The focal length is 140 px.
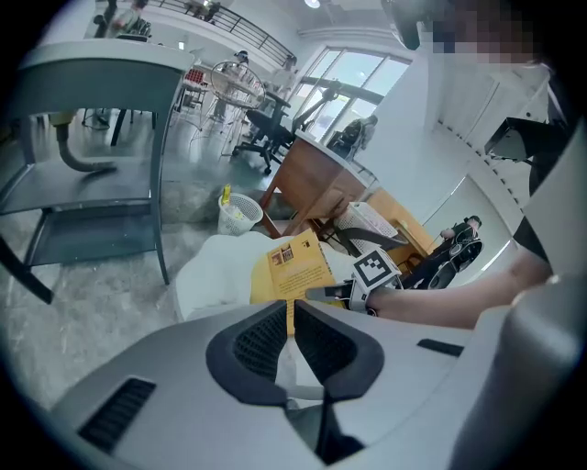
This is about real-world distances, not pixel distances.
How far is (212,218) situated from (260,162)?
0.892 m

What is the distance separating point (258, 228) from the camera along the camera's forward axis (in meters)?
1.178

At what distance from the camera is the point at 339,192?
2.831ft

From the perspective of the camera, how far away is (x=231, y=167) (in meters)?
1.028

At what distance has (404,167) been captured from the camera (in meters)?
2.593

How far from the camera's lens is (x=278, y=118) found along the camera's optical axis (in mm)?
1073

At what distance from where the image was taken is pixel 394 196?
2.802 m

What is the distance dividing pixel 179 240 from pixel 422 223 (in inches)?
157.64

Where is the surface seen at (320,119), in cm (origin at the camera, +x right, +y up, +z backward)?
(87.9, 381.2, -398.2)

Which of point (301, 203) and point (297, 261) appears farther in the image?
point (301, 203)

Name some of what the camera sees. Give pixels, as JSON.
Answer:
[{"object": "grey metal table", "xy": [83, 138]}]

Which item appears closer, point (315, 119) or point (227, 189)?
point (227, 189)

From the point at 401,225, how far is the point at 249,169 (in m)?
2.475

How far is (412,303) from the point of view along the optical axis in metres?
0.187

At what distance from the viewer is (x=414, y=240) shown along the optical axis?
1.961 m

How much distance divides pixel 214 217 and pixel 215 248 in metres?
0.490

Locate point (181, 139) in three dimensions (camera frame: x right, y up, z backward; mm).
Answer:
(-1033, 832, -923)

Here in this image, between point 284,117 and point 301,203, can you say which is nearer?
point 301,203
